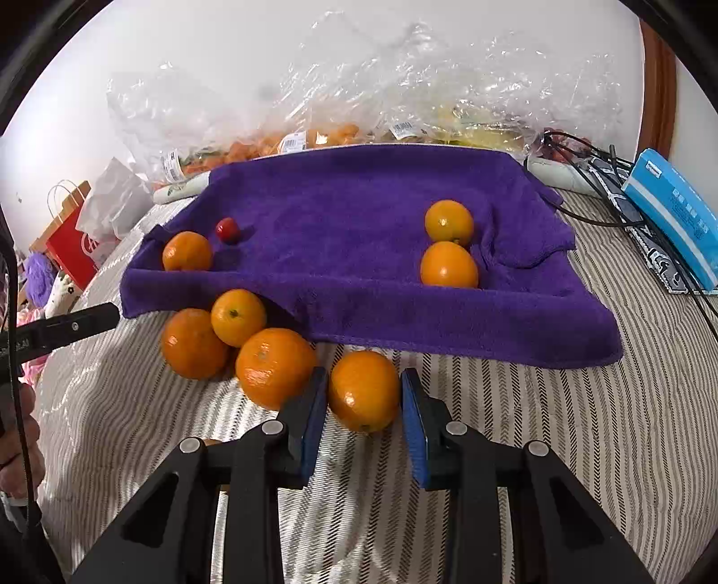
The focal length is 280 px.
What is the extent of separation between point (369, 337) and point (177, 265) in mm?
156

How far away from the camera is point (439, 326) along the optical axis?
0.13m

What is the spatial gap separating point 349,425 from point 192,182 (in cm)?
43.0

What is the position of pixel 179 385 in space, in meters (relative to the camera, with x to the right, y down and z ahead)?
(-0.121, 0.052, 0.146)

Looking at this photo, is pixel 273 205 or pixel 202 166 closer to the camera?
pixel 273 205

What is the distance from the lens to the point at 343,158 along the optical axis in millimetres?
270

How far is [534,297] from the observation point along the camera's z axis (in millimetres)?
109

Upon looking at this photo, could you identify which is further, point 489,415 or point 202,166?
point 202,166

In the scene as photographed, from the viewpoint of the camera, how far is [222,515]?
92 millimetres

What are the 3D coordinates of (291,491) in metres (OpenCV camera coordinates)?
(-0.034, 0.085, 0.103)

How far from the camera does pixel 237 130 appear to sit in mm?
367

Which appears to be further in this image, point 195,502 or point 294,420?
point 294,420

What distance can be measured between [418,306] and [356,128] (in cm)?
31.8

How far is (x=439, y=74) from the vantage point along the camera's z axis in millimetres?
253

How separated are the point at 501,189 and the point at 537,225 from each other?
0.08 metres

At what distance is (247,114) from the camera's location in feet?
1.13

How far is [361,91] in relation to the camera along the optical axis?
0.30m
